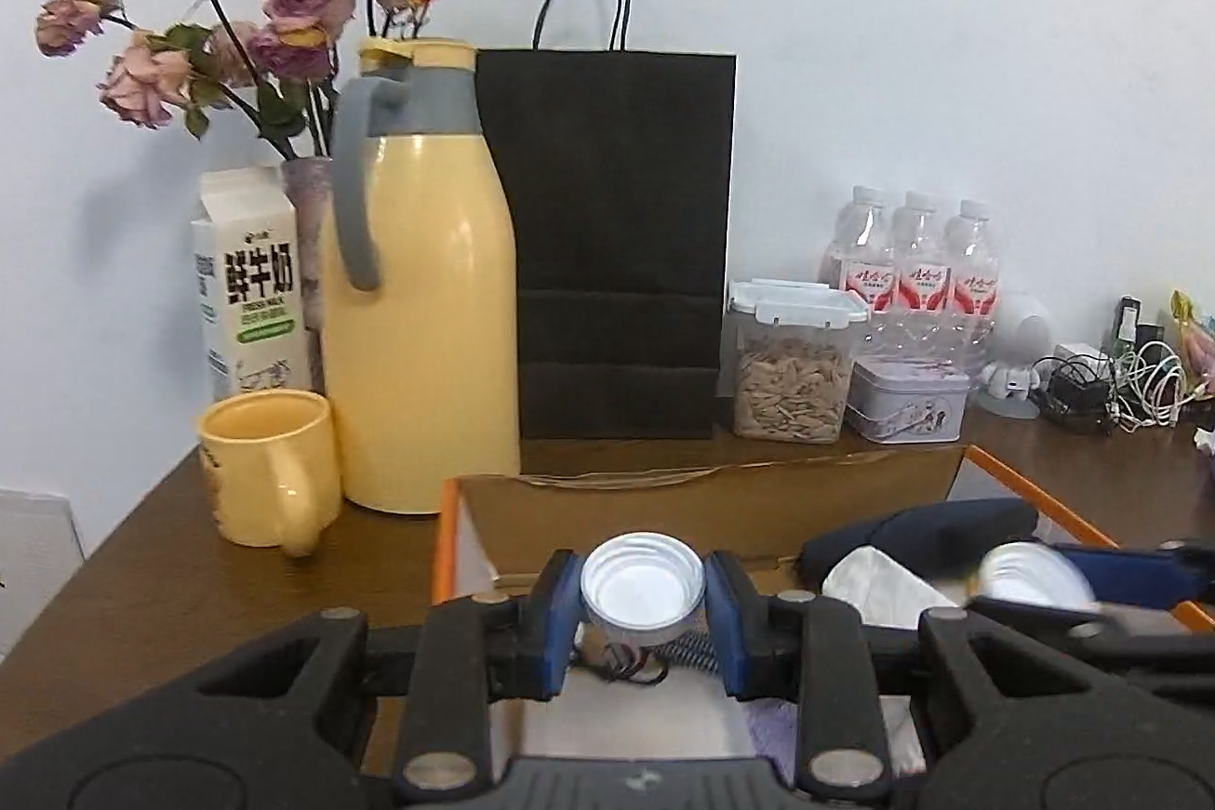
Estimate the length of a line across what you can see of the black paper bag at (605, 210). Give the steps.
True size ≈ 32.5 cm
Edge pixels: (605, 50), (605, 439)
Size in pixels = 439 − 50 = 389 px
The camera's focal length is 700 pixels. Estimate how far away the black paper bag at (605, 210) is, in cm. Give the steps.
Distance = focal length × true size / size in pixels = 700 × 32.5 / 389 = 58.5 cm
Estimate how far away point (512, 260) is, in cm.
45.9
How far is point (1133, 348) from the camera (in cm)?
69.8
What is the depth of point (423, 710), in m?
0.070
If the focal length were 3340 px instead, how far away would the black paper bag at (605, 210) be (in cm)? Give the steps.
Distance = focal length × true size / size in pixels = 3340 × 32.5 / 389 = 279.0 cm
